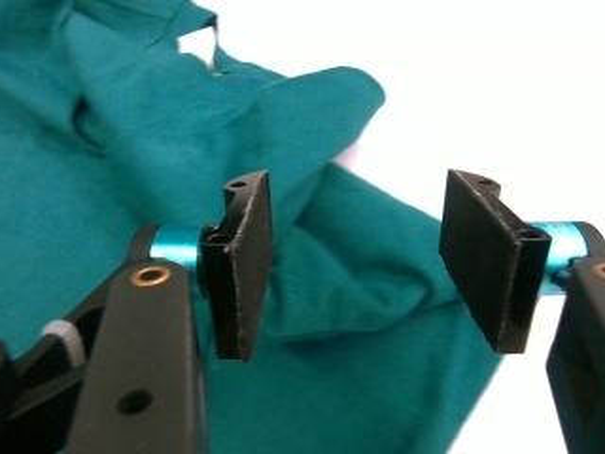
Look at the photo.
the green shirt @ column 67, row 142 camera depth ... 22.1 cm
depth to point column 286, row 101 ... 19.9 cm
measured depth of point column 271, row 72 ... 23.9 cm
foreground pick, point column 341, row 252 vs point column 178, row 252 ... point column 178, row 252
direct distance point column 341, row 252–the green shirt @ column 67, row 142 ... 15.9 cm
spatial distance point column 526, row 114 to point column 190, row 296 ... 20.6 cm
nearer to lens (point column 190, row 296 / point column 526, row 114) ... point column 190, row 296
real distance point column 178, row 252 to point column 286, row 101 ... 13.5 cm
